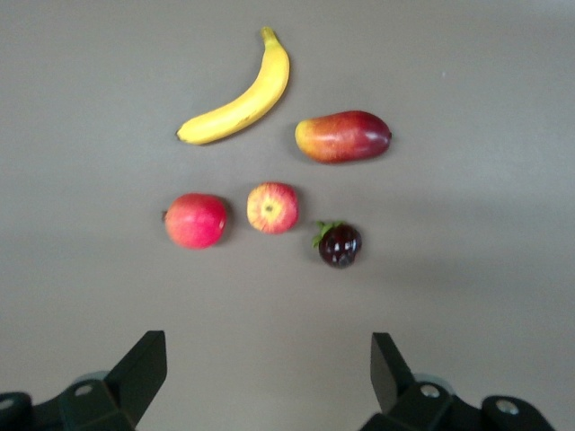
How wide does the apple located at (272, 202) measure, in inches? Approximately 2.6 in.
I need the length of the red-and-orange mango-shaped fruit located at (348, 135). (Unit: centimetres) Approximately 11.6 cm.
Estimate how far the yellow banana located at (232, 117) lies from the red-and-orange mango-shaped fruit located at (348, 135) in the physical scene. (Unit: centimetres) Approximately 15.2 cm.
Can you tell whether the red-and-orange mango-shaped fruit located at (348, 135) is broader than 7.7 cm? No.
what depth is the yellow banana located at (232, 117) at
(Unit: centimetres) Approximately 45.4 cm.
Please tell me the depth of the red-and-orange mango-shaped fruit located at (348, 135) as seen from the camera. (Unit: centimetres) Approximately 42.7 cm.
